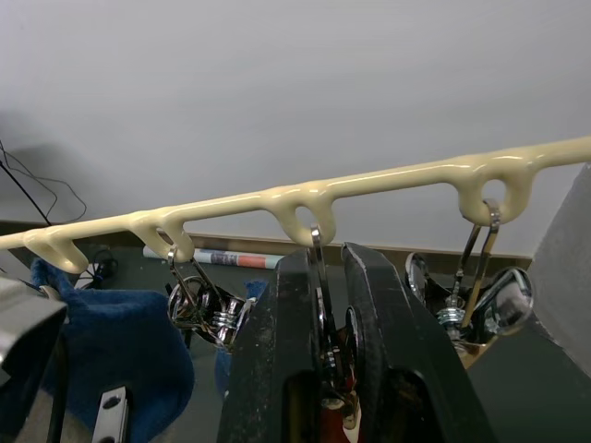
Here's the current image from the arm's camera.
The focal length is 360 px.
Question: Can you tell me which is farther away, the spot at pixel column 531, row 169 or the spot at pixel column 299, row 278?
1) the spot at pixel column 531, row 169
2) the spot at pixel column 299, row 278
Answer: 1)

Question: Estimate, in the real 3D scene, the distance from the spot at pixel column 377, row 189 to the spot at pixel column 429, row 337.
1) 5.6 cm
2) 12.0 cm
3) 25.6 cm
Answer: 1)

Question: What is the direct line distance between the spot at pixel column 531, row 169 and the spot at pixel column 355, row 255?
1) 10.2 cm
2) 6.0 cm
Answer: 2)

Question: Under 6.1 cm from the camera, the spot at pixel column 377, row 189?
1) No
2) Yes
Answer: 1)

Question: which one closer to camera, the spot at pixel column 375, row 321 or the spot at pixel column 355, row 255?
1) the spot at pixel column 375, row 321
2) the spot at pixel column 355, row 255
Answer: 1)

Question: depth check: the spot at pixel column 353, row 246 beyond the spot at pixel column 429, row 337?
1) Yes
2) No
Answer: 1)

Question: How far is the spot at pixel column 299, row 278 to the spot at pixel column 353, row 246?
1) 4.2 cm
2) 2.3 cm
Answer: 2)

